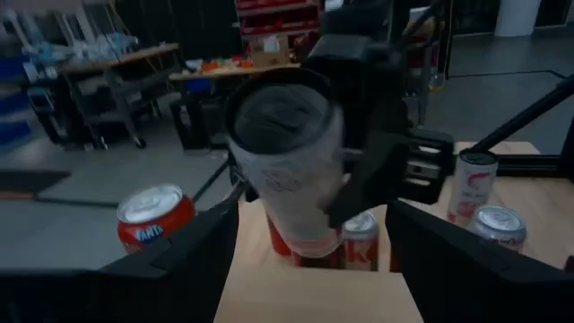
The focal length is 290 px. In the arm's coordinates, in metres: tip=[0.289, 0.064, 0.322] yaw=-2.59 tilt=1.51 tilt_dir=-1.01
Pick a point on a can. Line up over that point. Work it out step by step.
Can: at (287, 161)
Where the gripper would land: below the picture
Error right in the picture ≈ -0.012 m
Error up in the picture ≈ 0.053 m
Picture right, in the arm's axes = (cos(yaw), sin(yaw)) = (cos(-2.59), sin(-2.59)) = (-0.852, -0.524)
Picture up, in the arm's axes = (-sin(yaw), cos(yaw)) = (0.524, -0.852)
Move = error right · picture right + error up · picture up = -0.012 · (-0.852, -0.524) + 0.053 · (0.524, -0.852) = (0.038, -0.039) m
Target = tip + move = (0.289, 0.064) + (0.038, -0.039) = (0.327, 0.025) m
Distance to move = √(0.038² + (-0.039)²) = 0.054 m
Lined up already (within 0.02 m)? 0.054 ≥ 0.02, so no
